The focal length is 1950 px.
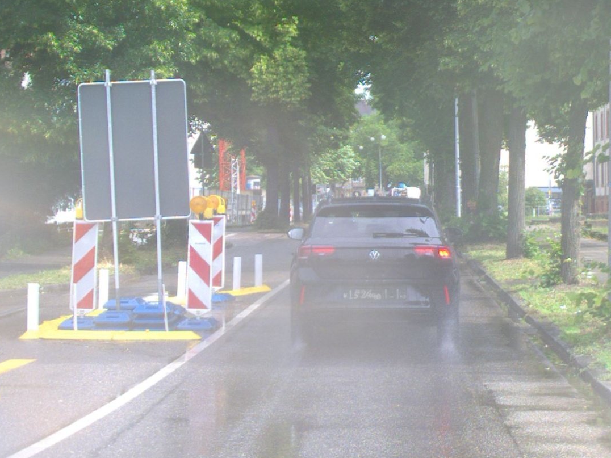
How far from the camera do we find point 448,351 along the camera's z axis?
63.2 feet

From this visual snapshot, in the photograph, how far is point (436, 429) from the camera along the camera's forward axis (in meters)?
19.1

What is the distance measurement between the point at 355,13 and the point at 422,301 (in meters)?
38.4

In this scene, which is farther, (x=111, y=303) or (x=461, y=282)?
(x=111, y=303)

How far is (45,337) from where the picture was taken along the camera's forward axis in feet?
69.4

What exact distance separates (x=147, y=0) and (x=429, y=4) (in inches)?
731

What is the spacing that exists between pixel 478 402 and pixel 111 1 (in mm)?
24544

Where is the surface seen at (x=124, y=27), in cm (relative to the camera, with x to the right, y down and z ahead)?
(-373, -413, 4034)

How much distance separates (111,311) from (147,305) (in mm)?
2004

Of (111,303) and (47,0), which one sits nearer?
(111,303)

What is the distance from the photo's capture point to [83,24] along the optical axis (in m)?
39.1

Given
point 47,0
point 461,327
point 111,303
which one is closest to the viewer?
point 461,327

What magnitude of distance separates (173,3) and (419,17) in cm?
2031

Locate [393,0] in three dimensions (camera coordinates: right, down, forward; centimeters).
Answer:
(263, -681, 5843)

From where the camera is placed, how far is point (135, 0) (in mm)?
39924

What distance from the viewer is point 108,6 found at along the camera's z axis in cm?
3969

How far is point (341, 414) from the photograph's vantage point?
63.4 feet

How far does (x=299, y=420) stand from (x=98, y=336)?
3.00 meters

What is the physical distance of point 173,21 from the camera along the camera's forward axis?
1564 inches

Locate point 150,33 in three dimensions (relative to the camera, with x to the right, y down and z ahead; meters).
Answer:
(-3.17, -3.96, 39.93)

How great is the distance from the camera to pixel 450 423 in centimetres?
1919

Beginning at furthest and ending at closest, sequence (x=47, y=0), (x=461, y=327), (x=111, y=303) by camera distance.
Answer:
(x=47, y=0) → (x=111, y=303) → (x=461, y=327)
